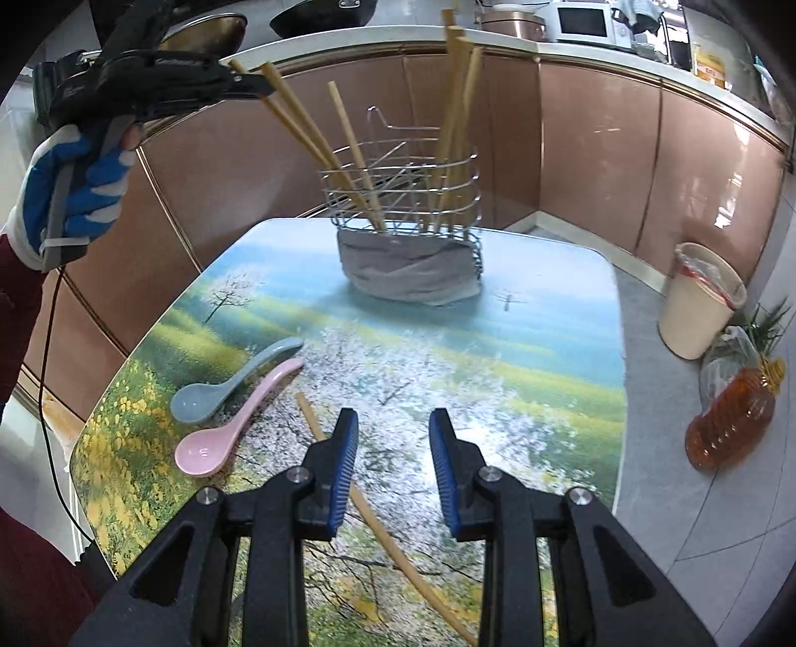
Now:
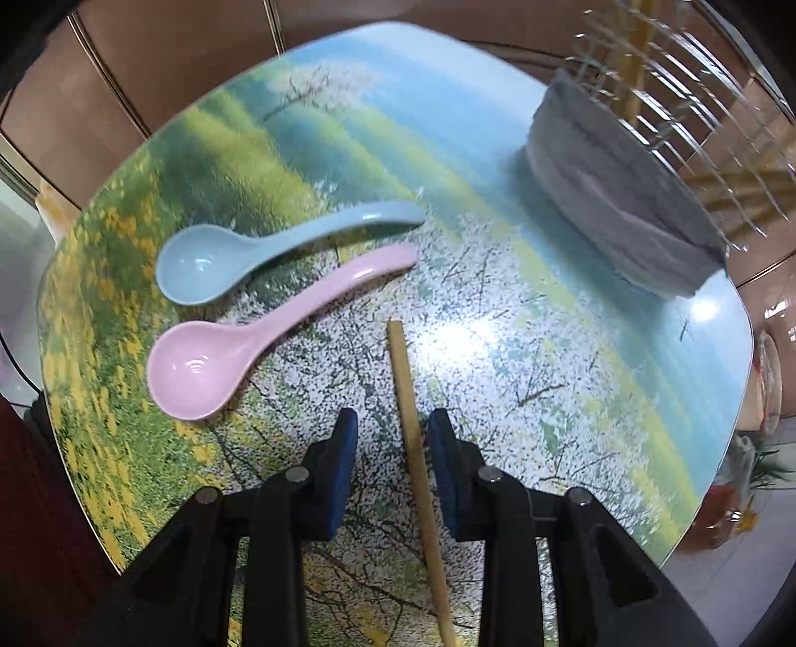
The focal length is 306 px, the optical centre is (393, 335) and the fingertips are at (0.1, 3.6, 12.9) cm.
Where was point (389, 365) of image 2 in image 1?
[303, 416]
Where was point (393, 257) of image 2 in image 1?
[291, 363]
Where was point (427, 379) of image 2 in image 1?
[325, 415]
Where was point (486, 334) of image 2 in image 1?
[350, 380]
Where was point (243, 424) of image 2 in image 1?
[237, 479]
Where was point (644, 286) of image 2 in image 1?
[450, 300]
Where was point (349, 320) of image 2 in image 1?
[278, 405]
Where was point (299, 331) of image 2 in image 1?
[255, 420]
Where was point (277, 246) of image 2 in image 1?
[232, 383]
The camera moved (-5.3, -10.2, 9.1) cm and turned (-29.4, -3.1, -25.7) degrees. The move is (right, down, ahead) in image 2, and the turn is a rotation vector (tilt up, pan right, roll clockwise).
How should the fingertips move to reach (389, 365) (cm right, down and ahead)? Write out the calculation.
Match in image 1: (303, 416)
Lens distortion: small
Without the rotation = (303, 416) rotated by (29.4, 3.1, 25.7) degrees = (327, 216)
Shift in y = 216 - 365 = -149 px
Pixels from centre = 216 - 335 = -119 px
Depth = (focal length * move down - pixels from centre * move ahead) / shift = (306 * (-10.2) - (-119) * 9.1) / (-149) = (-3121.2 - (-1082.9)) / (-149) = -2038.3 / (-149) = 13.7 cm
Right of the camera = (x - centre x) * depth / focal length = (389 - 393) * 13.7 / 306 = -0.2 cm
Down from the camera = (y - centre y) * depth / focal length = (365 - 335) * 13.7 / 306 = 1.3 cm
Offset = (right, down, depth) - fingertips = (-0.2, 1.3, 13.7) - (0.1, 3.6, 12.9) = (-0.3, -2.3, 0.8) cm
Would the fingertips close on that exact spot? no
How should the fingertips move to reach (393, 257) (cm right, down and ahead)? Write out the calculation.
Match in image 1: (291, 363)
Lens distortion: small
Without the rotation = (291, 363) rotated by (29.4, 3.1, 25.7) degrees = (333, 153)
Shift in y = 153 - 257 = -104 px
Pixels from centre = 153 - 335 = -182 px
Depth = (focal length * move down - pixels from centre * move ahead) / shift = (306 * (-10.2) - (-182) * 9.1) / (-104) = (-3121.2 - (-1656.2)) / (-104) = -1465 / (-104) = 14.1 cm
Right of the camera = (x - centre x) * depth / focal length = (393 - 393) * 14.1 / 306 = 0.0 cm
Down from the camera = (y - centre y) * depth / focal length = (257 - 335) * 14.1 / 306 = -3.6 cm
Offset = (right, down, depth) - fingertips = (0.0, -3.6, 14.1) - (0.1, 3.6, 12.9) = (-0.1, -7.2, 1.2) cm
Would the fingertips close on that exact spot? no
